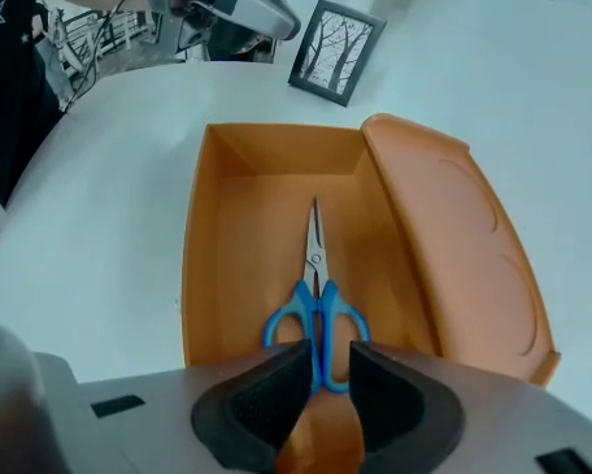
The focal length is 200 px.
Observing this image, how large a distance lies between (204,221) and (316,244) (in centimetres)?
8.5

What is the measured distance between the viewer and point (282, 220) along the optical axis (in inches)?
6.67

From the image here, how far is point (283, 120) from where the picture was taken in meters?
0.267

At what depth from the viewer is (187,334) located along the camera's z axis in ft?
0.333

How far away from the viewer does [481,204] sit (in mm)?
144

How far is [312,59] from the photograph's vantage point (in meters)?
0.271

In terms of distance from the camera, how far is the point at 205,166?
134mm

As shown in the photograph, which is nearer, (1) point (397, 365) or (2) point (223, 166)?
(1) point (397, 365)

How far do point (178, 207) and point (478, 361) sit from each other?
0.890ft

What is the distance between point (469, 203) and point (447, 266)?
0.088 m

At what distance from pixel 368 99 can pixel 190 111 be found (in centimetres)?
32.4

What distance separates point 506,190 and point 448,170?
10.2 cm

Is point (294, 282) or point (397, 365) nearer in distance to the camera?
point (397, 365)

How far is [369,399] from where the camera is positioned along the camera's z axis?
76 millimetres

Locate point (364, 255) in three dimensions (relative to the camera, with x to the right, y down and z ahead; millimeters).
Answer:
(60, 16, 165)

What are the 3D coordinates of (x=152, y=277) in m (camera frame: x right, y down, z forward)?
(-0.119, 0.032, 0.146)

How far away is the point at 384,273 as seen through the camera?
0.522 ft

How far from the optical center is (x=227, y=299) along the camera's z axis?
0.139m

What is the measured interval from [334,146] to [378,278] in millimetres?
124

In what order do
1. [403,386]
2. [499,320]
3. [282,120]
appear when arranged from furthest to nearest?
[282,120] > [499,320] > [403,386]

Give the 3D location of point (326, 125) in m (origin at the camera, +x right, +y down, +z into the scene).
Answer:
(0.043, -0.173, 0.278)

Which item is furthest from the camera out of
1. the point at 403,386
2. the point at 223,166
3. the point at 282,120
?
the point at 282,120

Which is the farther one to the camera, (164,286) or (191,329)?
(164,286)
